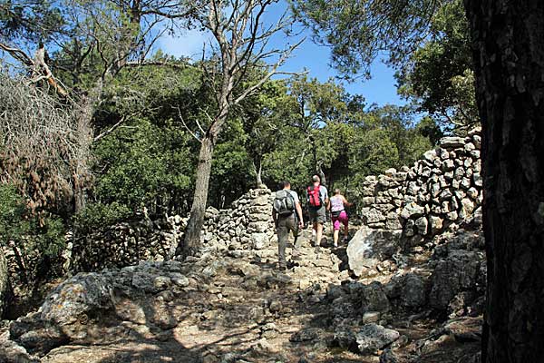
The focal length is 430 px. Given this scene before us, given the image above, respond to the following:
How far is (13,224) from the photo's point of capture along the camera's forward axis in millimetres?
8453

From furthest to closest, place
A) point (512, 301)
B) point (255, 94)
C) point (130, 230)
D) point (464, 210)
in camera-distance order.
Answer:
point (255, 94), point (130, 230), point (464, 210), point (512, 301)

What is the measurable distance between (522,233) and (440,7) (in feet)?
18.0

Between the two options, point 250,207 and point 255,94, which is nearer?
point 250,207

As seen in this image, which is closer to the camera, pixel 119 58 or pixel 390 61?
pixel 390 61

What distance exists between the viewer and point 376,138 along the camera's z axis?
76.1 ft

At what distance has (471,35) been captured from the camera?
4.95 feet

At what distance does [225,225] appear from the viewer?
519 inches

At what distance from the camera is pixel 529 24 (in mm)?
1222

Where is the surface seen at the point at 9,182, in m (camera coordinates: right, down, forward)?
(-4.18, 0.02, 6.80)

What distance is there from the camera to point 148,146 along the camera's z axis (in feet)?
43.0

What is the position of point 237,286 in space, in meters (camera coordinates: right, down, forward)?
(-0.57, 1.70, 6.95)

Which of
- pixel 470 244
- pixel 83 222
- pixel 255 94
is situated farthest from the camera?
pixel 255 94

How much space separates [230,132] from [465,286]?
15431mm

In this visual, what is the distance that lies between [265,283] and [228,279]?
73 cm

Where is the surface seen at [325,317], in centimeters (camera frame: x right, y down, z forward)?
(64, 163, 513)

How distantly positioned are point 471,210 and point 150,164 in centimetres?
834

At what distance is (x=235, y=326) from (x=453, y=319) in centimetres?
269

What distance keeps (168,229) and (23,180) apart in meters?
6.69

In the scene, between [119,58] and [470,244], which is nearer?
[470,244]

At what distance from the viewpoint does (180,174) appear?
1466cm

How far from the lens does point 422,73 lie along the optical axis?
48.7 feet

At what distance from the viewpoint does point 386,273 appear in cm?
628
